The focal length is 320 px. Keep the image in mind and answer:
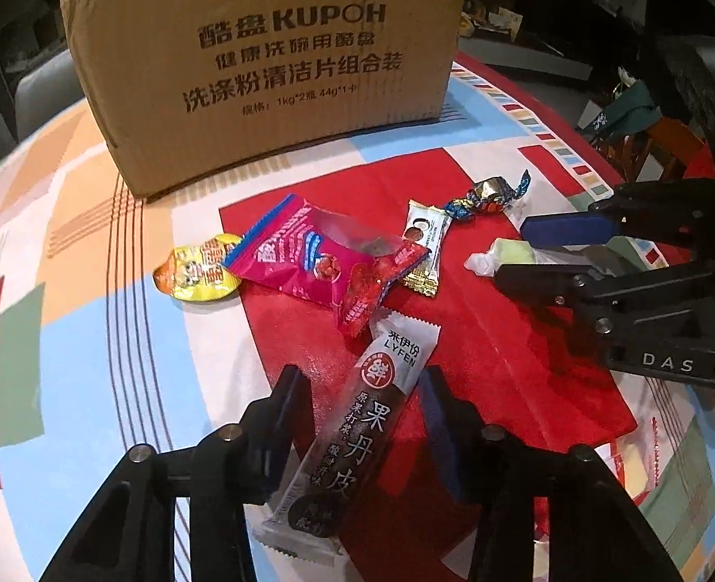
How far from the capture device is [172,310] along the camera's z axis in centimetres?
13.8

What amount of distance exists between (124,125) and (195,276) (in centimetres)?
9.9

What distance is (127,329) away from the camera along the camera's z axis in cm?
13.2

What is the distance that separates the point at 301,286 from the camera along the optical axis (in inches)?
5.27

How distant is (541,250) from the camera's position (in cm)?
16.8

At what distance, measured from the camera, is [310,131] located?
0.617 feet

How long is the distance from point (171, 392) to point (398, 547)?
11.5cm

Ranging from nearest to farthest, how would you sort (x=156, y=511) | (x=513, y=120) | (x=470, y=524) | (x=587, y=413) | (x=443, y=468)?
(x=156, y=511) → (x=443, y=468) → (x=470, y=524) → (x=587, y=413) → (x=513, y=120)

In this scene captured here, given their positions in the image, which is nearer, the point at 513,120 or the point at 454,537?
the point at 454,537

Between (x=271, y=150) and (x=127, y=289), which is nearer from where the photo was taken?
(x=127, y=289)

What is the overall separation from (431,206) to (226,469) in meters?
0.152

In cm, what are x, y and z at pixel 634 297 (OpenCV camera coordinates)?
(10.1, 0.2, 8.3)

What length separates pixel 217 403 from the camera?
119mm

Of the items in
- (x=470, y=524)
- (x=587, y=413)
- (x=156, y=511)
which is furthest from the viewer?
(x=587, y=413)

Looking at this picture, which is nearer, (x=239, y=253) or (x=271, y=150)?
(x=239, y=253)

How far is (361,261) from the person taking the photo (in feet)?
0.415

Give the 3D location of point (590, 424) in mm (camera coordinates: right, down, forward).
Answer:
(117, 67, 118)

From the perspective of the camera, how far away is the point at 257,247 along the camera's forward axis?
0.447 feet

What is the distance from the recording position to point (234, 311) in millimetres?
140

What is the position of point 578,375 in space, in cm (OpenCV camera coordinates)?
(11.4, 4.3, 13.1)

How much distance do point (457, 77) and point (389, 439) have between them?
1.187 feet

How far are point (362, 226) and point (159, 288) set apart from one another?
9.9cm

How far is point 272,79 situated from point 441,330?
161 millimetres
